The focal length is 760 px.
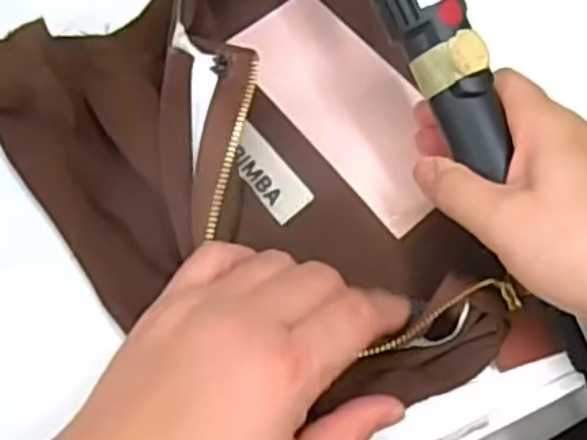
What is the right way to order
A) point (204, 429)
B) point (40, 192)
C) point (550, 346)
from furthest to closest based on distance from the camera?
point (40, 192) → point (550, 346) → point (204, 429)

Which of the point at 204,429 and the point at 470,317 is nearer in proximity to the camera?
the point at 204,429

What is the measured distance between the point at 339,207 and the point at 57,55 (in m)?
0.15

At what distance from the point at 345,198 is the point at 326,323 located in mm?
112

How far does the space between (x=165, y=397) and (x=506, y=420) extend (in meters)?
0.16

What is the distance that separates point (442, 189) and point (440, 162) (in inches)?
0.72

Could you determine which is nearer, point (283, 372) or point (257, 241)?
point (283, 372)

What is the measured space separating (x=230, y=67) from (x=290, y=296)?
0.392 feet

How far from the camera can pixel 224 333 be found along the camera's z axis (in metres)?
0.28

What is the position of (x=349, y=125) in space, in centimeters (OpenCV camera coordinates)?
(3.0, -5.0, 40.3)

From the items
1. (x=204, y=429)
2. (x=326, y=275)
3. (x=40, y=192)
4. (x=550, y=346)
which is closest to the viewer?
(x=204, y=429)

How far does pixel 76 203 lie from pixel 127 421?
0.14 m

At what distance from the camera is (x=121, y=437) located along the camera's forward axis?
0.900 feet

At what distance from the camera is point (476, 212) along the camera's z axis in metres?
0.31

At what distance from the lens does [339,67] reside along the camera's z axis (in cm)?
41.6

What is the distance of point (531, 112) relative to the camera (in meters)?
0.31

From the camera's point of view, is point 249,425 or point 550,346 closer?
point 249,425

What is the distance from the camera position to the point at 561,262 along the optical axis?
11.26 inches

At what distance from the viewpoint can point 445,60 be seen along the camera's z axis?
1.042 feet

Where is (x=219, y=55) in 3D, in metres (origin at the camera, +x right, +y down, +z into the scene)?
(-0.034, -0.077, 0.358)

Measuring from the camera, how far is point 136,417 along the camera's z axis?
276mm

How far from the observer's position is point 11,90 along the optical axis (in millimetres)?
391

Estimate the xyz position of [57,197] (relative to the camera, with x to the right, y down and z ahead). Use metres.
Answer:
(-0.111, -0.012, 0.387)
